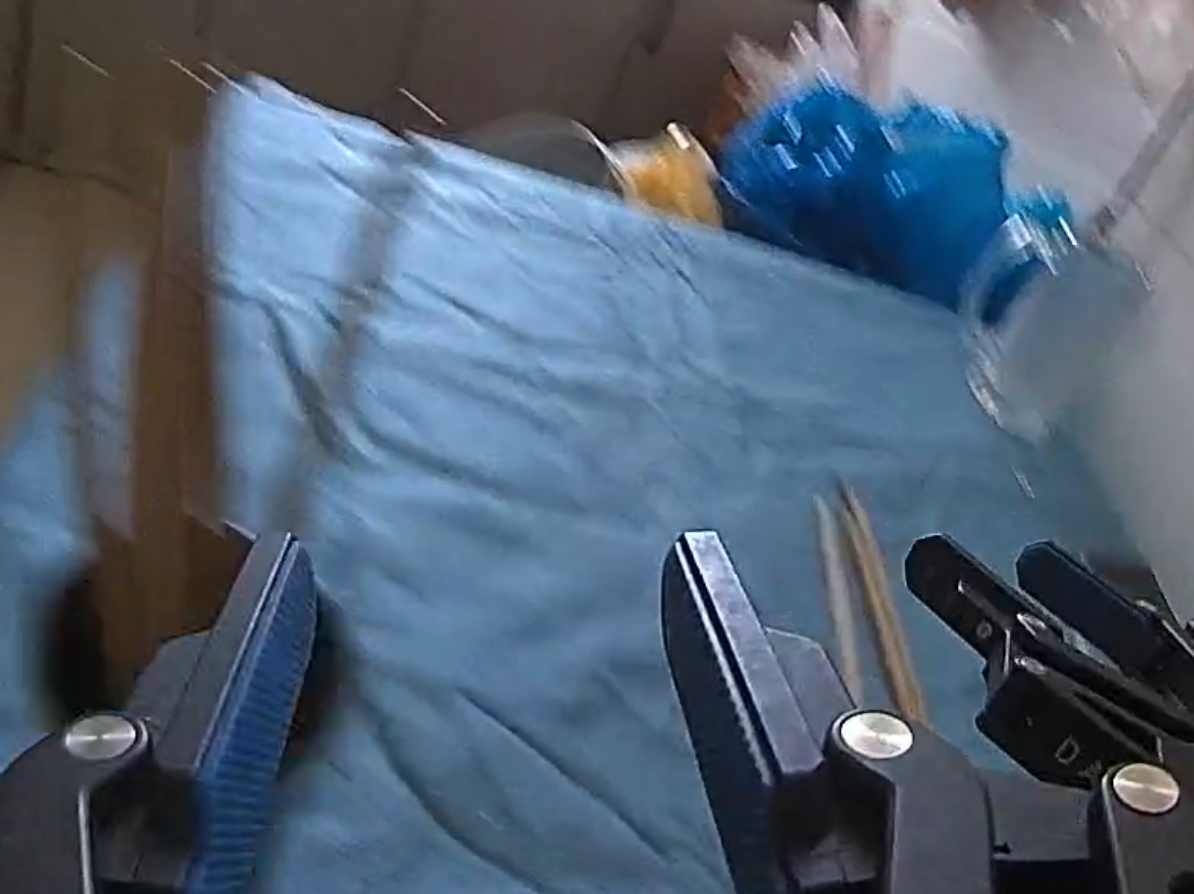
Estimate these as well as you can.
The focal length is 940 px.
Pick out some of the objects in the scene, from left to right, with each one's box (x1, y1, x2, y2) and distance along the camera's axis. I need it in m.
yellow object: [613, 125, 722, 228], 1.007 m
blue plastic bag: [719, 82, 1071, 309], 0.848 m
clear glass pitcher: [963, 217, 1150, 441], 0.604 m

